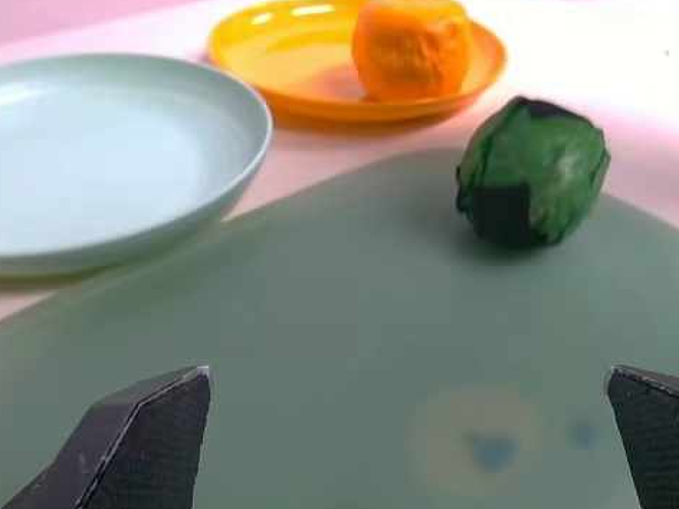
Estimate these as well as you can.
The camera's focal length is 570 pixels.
Planning a pinch grasp: is the green ball seen at x=531, y=168 narrower than the 10 centimetres finger gap? Answer: Yep
What's the range from the camera to the yellow-orange plate? In centimetres, please. Spell it out. Answer: Forty centimetres
Which is nearer to us in this shot, the orange ball seen at x=415, y=45 or the green ball seen at x=531, y=168? Answer: The green ball
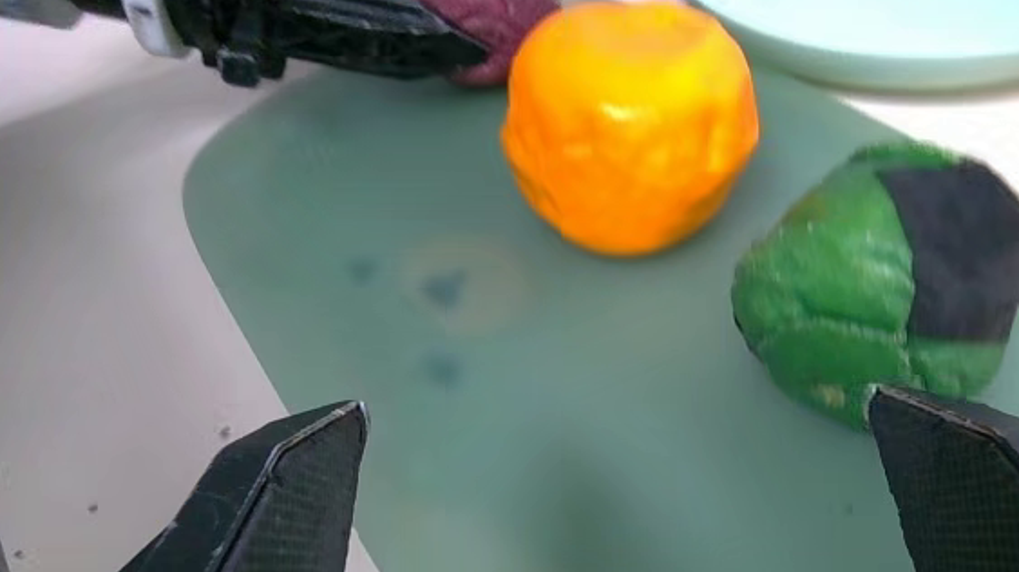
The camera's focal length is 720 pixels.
What's the range from the camera to the green ball? In centimetres, please. Spell it out. Answer: Fourteen centimetres
